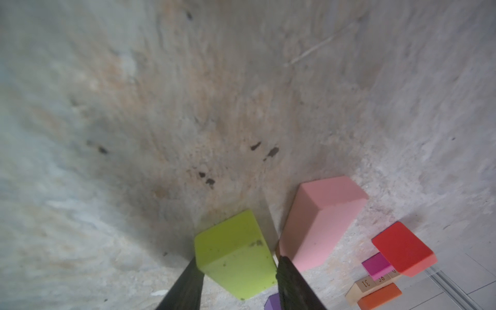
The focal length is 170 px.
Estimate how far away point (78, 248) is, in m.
0.065
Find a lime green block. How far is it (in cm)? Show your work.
Position in the image: (235, 260)
Edge pixels: (206, 274), (266, 244)
Apparent size = √((266 − 206)² + (274 − 244)²) = 67 px
Actual size ≈ 2.9 cm
Distance from the camera = focal length × actual size ÷ apparent size = 170 × 2.9 ÷ 67 = 7.4 cm
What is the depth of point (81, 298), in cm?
8.3
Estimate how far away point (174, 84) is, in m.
0.044
